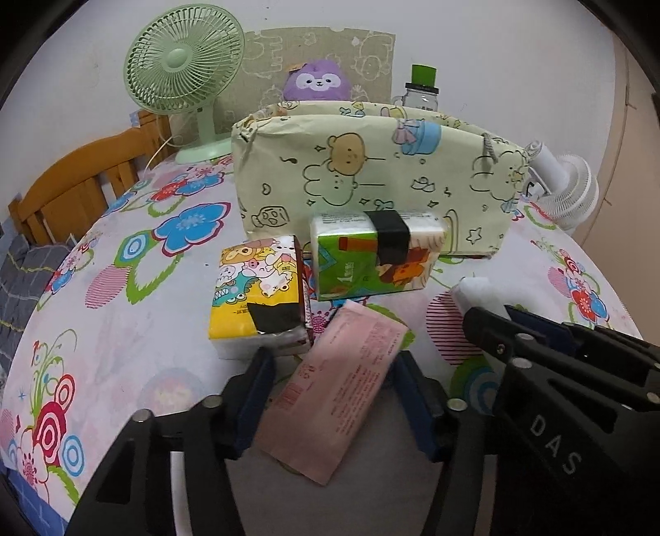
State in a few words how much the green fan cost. Can't tell from the photo
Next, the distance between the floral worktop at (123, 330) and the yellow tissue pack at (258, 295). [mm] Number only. 113
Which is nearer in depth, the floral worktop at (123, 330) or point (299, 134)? point (299, 134)
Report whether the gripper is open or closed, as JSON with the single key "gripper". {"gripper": "open"}
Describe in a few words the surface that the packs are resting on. A white tablecloth with colourful flowers
